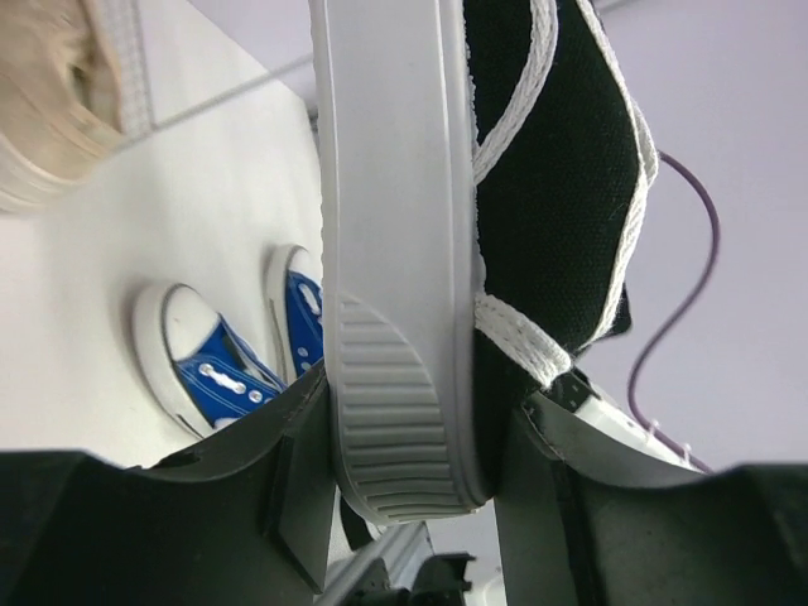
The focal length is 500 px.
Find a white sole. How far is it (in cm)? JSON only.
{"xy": [399, 215], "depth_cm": 10.2}
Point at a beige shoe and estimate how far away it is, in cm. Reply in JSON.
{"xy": [59, 72], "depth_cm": 28.6}
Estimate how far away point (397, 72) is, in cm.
10.1
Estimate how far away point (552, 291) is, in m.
0.101
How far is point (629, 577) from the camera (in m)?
0.054
